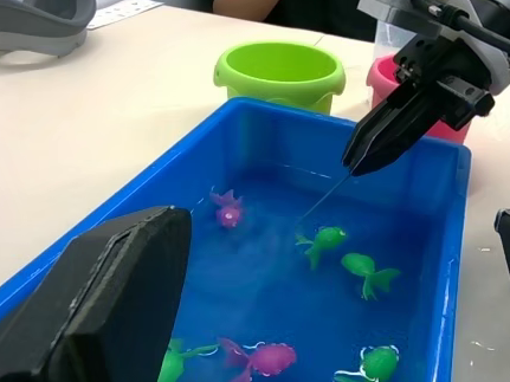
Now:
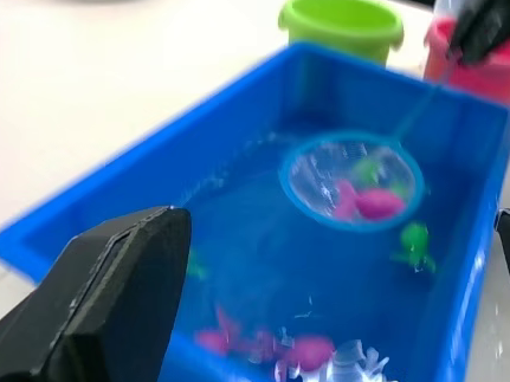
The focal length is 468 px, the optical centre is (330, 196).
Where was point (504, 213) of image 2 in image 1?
on the gripper
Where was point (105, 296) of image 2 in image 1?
on the gripper
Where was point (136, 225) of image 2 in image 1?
on the gripper
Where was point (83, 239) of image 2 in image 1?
on the gripper
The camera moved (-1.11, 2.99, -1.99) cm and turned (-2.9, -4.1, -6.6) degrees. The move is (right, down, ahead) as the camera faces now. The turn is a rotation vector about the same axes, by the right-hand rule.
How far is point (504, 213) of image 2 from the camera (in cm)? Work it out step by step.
In image 1: it moves with the camera, so can't triangulate
Depth ≈ 9.7 cm
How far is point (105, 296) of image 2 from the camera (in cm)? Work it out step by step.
In image 1: it moves with the camera, so can't triangulate
Depth ≈ 6.0 cm
